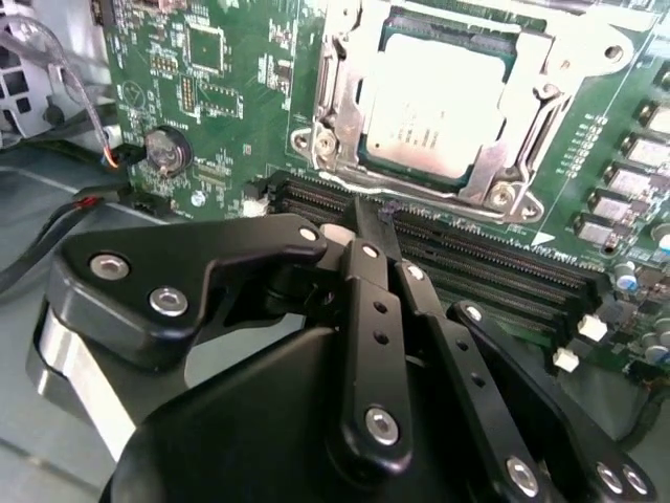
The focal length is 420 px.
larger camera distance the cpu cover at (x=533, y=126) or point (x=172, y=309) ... cpu cover at (x=533, y=126)
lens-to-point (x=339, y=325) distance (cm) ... 9.2
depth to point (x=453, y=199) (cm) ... 16.0
